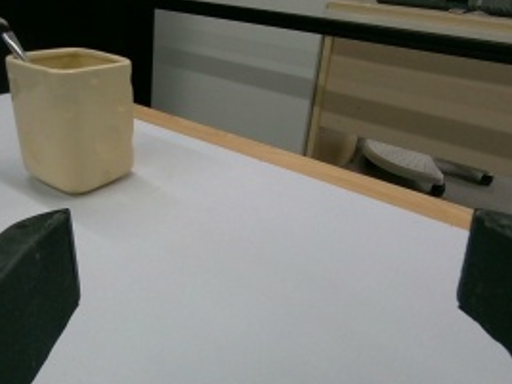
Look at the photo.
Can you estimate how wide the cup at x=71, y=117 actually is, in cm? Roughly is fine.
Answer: 10 centimeters.
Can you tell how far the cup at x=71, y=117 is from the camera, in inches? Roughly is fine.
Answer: 13 inches.
